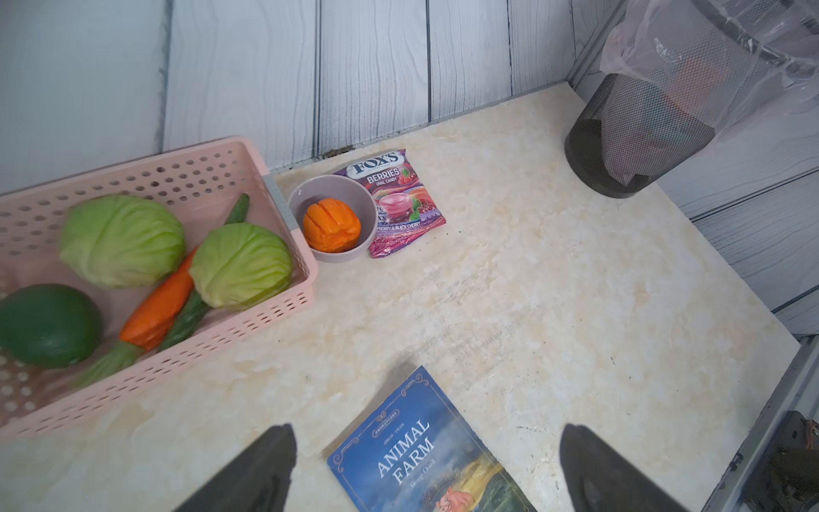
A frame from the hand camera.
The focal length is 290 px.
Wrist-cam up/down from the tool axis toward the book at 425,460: Down.
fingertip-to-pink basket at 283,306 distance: 0.274 m.
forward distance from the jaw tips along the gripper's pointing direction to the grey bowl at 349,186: 0.334 m.
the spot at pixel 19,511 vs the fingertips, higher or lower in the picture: Lower.
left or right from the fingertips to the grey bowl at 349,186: Left.
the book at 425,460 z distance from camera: 0.325 m.
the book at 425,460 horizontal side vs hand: Right.
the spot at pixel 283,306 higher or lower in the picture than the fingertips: Higher.
